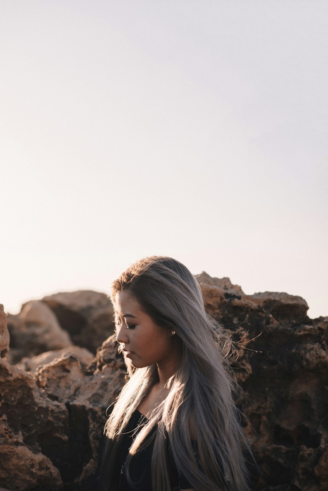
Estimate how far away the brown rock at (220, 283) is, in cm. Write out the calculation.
Edges: (195, 277), (243, 291)
Real size: about 37.0 cm
Size in the image = sqrt((243 - 195)^2 + (291 - 277)^2) = 50 px
Focal length: about 460 px
Depth = focal length * real size / size in the image = 460 * 37.0 / 50 = 340.4 cm
